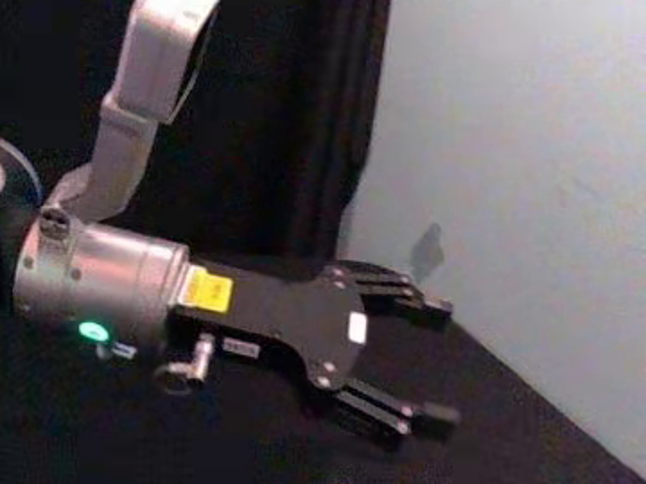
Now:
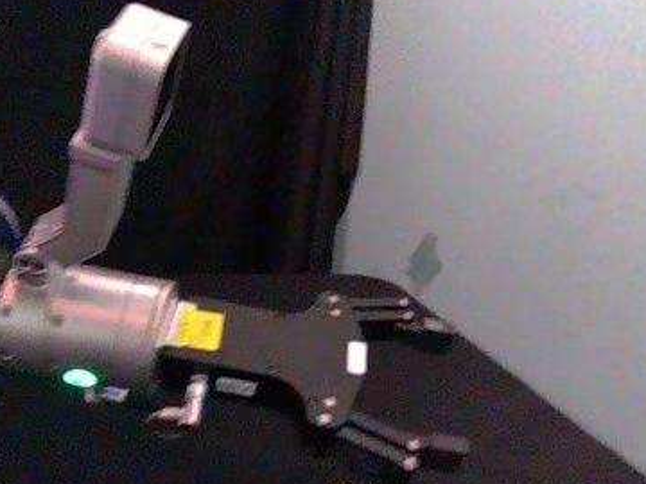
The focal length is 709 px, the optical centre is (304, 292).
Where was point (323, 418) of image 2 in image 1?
[323, 381]
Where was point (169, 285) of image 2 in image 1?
[182, 249]
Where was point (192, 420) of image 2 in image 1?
[199, 374]
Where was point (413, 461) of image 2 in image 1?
[407, 426]
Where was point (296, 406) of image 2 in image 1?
[298, 368]
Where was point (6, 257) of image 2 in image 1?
[29, 212]
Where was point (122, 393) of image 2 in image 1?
[132, 351]
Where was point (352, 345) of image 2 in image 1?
[353, 315]
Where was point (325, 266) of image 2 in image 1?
[330, 252]
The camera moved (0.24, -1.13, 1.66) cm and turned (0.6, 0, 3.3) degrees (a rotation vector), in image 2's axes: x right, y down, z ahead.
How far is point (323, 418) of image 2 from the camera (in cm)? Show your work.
Same point in image 1: (323, 381)
Lens distortion: small
Corrected for the turn = (323, 381) rotated by (-0.6, 0, -3.3) degrees = (328, 387)
Shift in y = 387 − 418 = -31 px
Pixels from centre = 387 − 292 = 95 px
Depth = (focal length × move down − pixels from centre × move ahead) ÷ shift = (709 × (-1.13) − 95 × 1.66) ÷ (-31) = (-801.17 − 157.7) ÷ (-31) = -958.87 ÷ (-31) = 30.9 cm
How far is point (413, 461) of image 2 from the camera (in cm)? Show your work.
Same point in image 1: (407, 426)
Lens distortion: small
Corrected for the turn = (407, 426) rotated by (-0.6, 0, -3.3) degrees = (415, 428)
Shift in y = 428 − 461 = -33 px
Pixels from centre = 428 − 292 = 136 px
Depth = (focal length × move down − pixels from centre × move ahead) ÷ shift = (709 × (-1.13) − 136 × 1.66) ÷ (-33) = (-801.17 − 225.76) ÷ (-33) = -1026.93 ÷ (-33) = 31.1 cm
